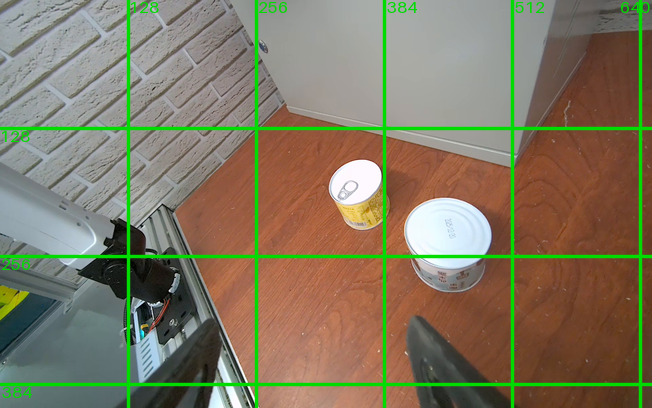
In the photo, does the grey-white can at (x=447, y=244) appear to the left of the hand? No.
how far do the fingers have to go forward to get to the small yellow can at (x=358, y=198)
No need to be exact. About 21 centimeters.
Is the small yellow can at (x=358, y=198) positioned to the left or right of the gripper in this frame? Right.
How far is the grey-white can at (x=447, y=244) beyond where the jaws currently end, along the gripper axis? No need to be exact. About 12 centimeters.
